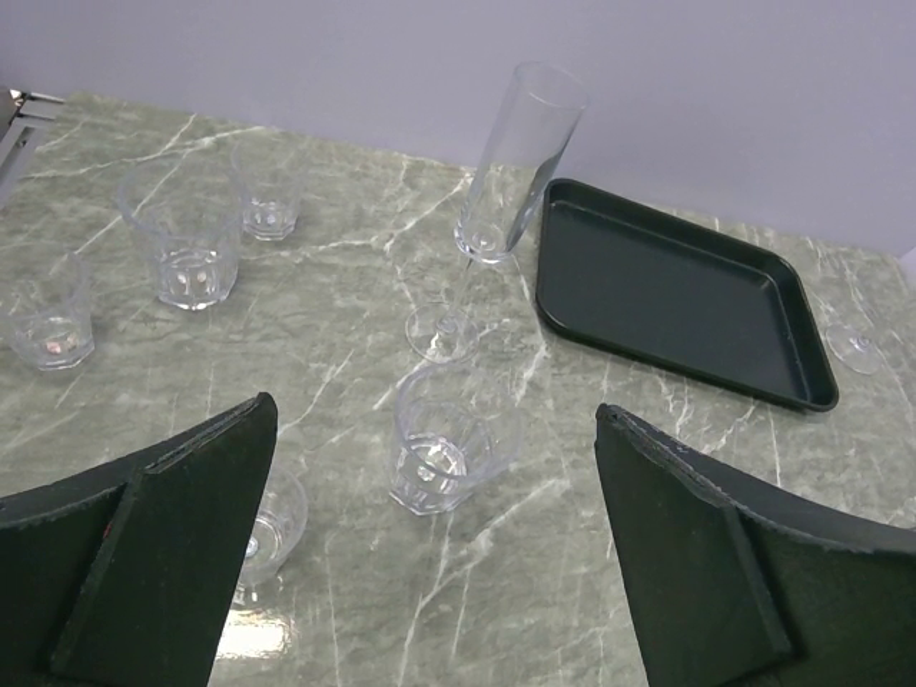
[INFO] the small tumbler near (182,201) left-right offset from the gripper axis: 24.0 cm left
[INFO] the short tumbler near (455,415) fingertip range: 30.9 cm
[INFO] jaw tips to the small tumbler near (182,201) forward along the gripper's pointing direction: 32.7 cm
